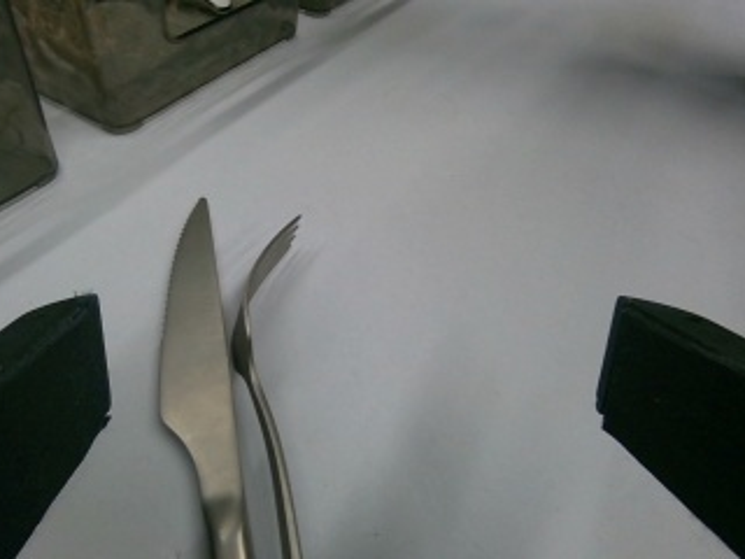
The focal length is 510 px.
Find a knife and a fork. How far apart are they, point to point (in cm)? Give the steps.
Knife: pixel (196, 369), depth: about 15.6 cm
Fork: pixel (275, 250), depth: about 17.8 cm
Gap across the image: about 4.4 cm
Depth gap = 17.8 - 15.6 = 2.2 cm
Straight-line distance = sqrt(gap across the image^2 + depth gap^2) = sqrt(4.4^2 + 2.2^2) = 4.9 cm
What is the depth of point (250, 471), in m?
0.14
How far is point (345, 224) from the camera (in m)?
0.21
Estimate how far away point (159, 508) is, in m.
0.13
